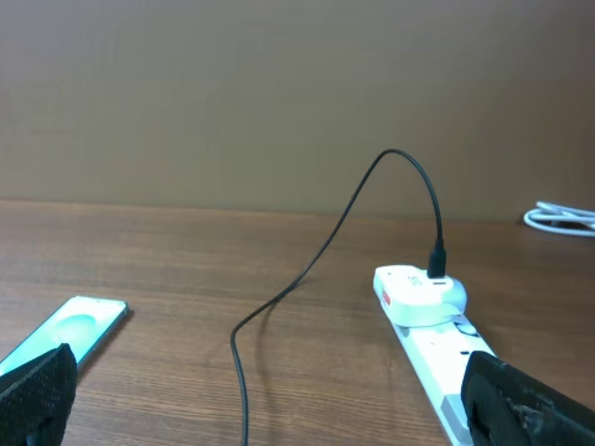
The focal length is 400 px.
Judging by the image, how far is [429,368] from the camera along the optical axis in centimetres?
32.3

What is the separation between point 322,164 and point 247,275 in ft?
0.765

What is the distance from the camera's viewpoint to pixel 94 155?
0.628 metres

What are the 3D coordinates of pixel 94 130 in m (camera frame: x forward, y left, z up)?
(0.611, 0.320, 0.146)

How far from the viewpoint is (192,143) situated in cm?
61.4

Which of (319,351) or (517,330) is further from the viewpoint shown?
(517,330)

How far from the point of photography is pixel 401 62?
0.554 meters

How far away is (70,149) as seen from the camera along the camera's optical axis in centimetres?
62.6

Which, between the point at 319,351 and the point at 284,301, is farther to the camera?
the point at 284,301

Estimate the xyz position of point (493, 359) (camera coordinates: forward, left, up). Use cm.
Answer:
(8.9, -4.2, -2.9)

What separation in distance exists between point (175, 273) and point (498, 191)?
1.601 ft

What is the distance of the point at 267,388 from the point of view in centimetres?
32.3

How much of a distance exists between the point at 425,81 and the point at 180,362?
475 mm

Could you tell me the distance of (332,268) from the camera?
49.6cm

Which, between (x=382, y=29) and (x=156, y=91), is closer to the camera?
(x=382, y=29)

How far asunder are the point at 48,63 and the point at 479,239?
0.676 metres

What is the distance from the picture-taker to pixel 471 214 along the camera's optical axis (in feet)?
2.122

